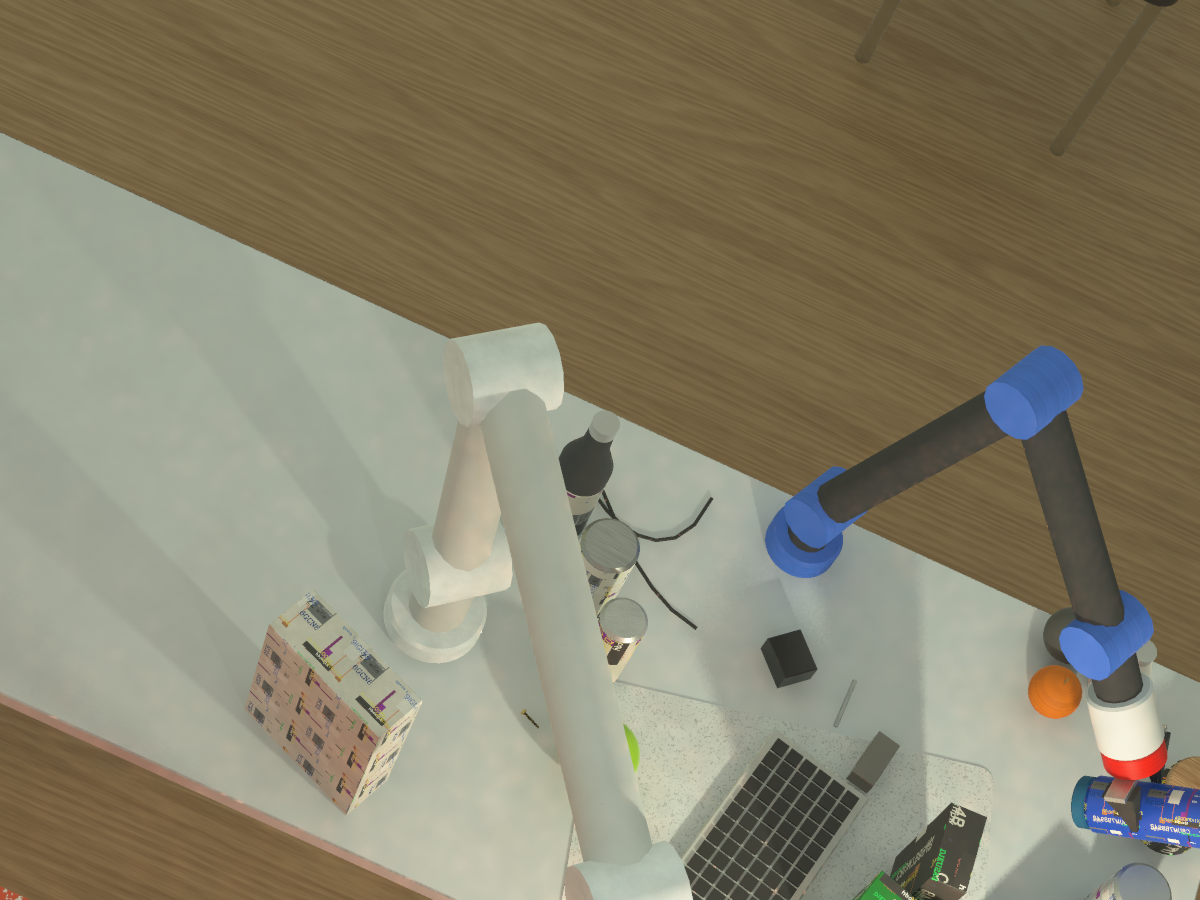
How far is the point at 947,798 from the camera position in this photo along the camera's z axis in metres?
2.847

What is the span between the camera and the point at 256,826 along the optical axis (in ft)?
11.744

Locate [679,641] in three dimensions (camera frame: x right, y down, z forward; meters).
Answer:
(0.089, 0.215, 2.862)

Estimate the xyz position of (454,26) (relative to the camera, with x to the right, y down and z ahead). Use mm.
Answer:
(-246, -716, 4305)

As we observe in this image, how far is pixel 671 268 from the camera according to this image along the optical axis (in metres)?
4.179

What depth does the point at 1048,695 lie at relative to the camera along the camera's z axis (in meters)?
2.884

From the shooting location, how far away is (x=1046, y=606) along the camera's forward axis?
404.5 cm

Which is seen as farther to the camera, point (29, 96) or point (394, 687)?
point (29, 96)

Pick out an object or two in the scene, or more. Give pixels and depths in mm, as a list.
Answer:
- bottle [588, 466]: 2748 mm
- box [873, 762]: 2818 mm

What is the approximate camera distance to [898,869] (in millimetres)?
2759

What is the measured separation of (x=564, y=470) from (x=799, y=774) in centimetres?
42.3

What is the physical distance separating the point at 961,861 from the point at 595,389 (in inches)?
61.44

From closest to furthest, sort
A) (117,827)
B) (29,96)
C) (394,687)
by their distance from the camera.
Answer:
(394,687)
(117,827)
(29,96)

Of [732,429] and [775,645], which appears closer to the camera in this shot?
[775,645]

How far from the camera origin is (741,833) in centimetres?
275.1

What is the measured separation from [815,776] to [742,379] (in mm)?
1391

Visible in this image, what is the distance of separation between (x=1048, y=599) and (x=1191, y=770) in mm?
1244

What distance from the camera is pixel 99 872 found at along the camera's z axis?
3.498 meters
